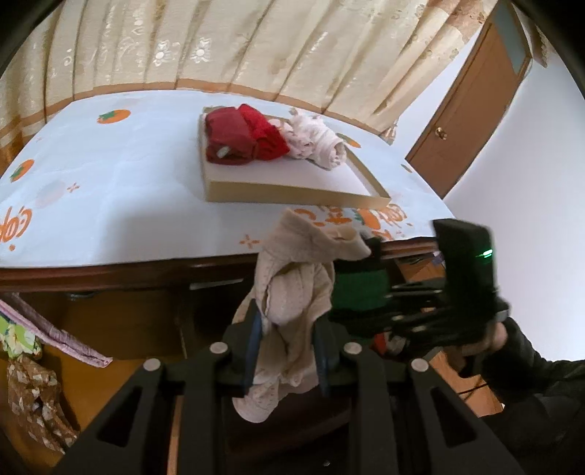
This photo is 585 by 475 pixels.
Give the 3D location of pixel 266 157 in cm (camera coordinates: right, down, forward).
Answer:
(-3.4, -14.7, 33.3)

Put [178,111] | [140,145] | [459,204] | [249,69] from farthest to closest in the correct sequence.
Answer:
[459,204]
[249,69]
[178,111]
[140,145]

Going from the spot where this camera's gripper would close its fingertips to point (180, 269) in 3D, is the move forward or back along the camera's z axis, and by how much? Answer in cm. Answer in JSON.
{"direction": "forward", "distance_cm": 6.8}

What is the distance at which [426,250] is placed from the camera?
0.440 meters

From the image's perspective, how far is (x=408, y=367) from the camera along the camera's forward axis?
67mm

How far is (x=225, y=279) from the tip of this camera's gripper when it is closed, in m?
0.124

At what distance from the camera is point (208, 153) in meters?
0.281

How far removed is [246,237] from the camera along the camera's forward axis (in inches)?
9.55

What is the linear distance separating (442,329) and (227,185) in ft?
0.873

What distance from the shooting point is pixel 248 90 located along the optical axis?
0.558 meters

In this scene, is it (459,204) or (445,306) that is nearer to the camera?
(445,306)

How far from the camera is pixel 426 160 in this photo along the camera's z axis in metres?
1.150

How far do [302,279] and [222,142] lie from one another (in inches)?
9.69

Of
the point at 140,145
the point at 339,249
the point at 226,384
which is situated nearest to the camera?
the point at 226,384

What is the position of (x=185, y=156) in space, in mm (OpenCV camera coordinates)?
(-155, -141, 294)

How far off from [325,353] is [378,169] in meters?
0.578

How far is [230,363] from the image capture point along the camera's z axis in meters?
0.076

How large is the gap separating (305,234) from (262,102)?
2.125ft

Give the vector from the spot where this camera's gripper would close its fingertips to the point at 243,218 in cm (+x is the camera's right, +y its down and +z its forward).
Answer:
(-5.2, -7.2, 12.9)

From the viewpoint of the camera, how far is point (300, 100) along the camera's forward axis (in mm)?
641

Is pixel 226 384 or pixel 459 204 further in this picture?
pixel 459 204

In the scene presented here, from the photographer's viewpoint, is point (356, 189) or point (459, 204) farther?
point (459, 204)

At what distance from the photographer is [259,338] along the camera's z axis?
101 millimetres

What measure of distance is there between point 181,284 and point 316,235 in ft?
0.551

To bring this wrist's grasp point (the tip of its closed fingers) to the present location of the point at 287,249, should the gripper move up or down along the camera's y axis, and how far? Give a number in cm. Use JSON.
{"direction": "up", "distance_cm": 3.5}

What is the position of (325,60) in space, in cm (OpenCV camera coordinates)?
(12.1, -60.3, 51.3)
